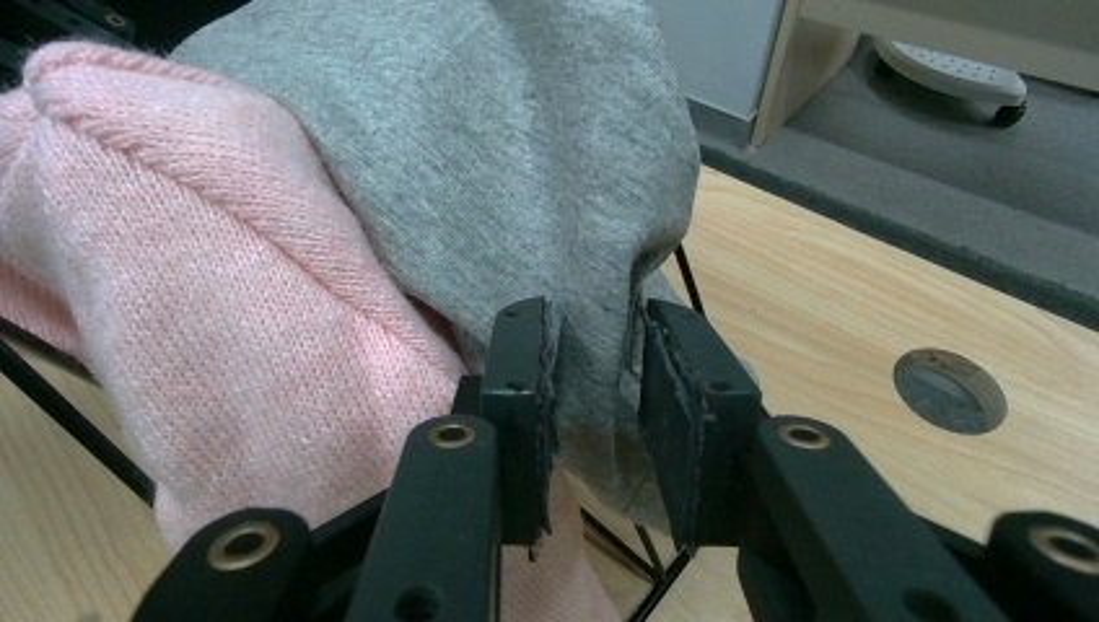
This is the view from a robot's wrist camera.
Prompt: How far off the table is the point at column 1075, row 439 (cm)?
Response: Measured up from the table, the point at column 1075, row 439 is at 0.0 centimetres.

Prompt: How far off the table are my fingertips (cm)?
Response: The fingertips are 15.4 centimetres off the table.

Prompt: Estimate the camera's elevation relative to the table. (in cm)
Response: The lens's height over the table is 24.4 centimetres.

